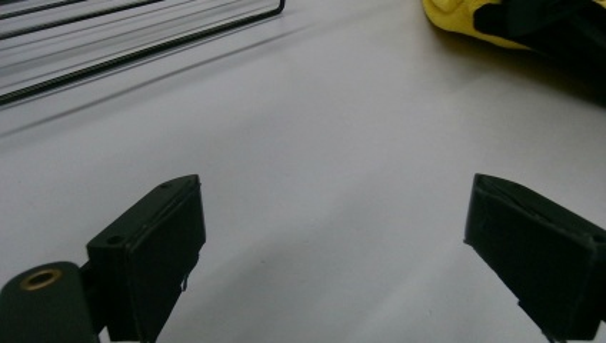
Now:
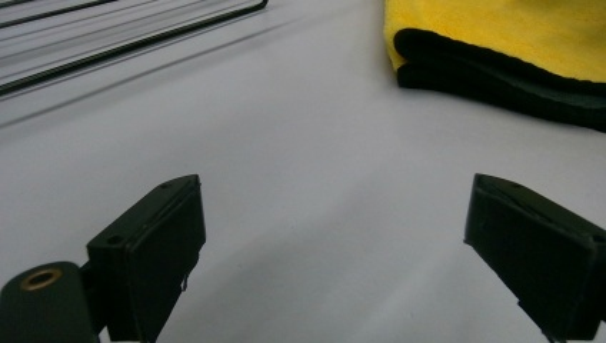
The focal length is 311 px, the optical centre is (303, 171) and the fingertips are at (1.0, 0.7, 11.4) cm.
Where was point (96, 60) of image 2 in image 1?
[109, 66]
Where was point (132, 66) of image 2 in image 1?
[145, 72]
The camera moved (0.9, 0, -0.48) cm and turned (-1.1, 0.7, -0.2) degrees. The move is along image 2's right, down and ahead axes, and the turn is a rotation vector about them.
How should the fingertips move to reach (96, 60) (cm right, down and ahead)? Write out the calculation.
In image 1: (109, 66)
Lens distortion: small
Without the rotation = (109, 66) rotated by (1.1, -0.7, 0.2) degrees = (103, 58)
Disparity in x = 103 - 96 = 7 px, too small to triangulate
Depth by eye ~ 19.2 cm
Right of the camera = (x - centre x) * depth / focal length = (96 - 303) * 19.2 / 311 = -12.8 cm
Down from the camera = (y - centre y) * depth / focal length = (60 - 171) * 19.2 / 311 = -6.9 cm
Offset = (right, down, depth) - fingertips = (-12.8, -6.9, 19.2) - (1.0, 0.7, 11.4) = (-13.8, -7.6, 7.8) cm
Between the fingers? no
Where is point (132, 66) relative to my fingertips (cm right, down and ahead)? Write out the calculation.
In image 1: (145, 72)
Lens distortion: small
Without the rotation = (145, 72) rotated by (1.1, -0.7, 0.2) degrees = (140, 64)
Disparity in x = 140 - 132 = 8 px, too small to triangulate
Depth by eye ~ 19.2 cm
Right of the camera ~ -10.7 cm
Down from the camera ~ -6.6 cm
Offset = (right, down, depth) - fingertips = (-10.7, -6.6, 19.2) - (1.0, 0.7, 11.4) = (-11.7, -7.3, 7.8) cm
Between the fingers? no
